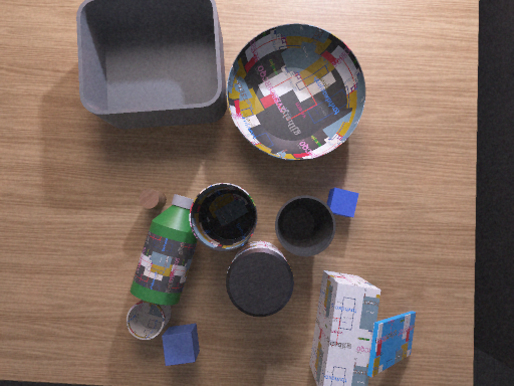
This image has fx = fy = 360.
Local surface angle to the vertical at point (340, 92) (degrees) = 52
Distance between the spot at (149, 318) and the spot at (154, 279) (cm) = 9.0
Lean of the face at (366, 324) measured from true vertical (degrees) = 90
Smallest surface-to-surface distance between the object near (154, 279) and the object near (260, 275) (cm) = 5.2
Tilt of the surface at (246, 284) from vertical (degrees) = 90
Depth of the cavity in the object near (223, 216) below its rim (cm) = 9.7
